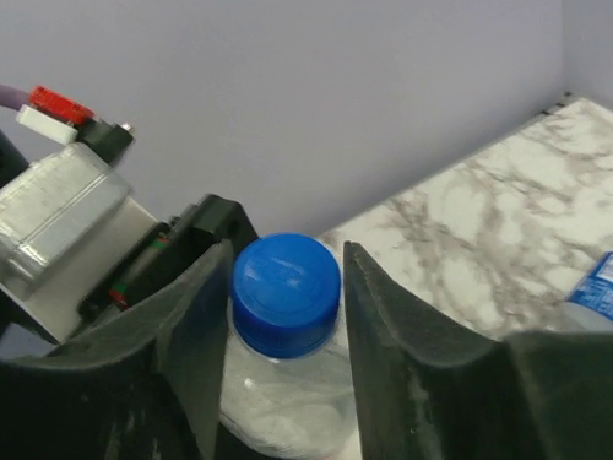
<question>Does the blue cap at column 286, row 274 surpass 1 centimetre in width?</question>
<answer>yes</answer>
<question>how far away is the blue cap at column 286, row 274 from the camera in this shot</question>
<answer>The blue cap at column 286, row 274 sits about 127 millimetres away.</answer>
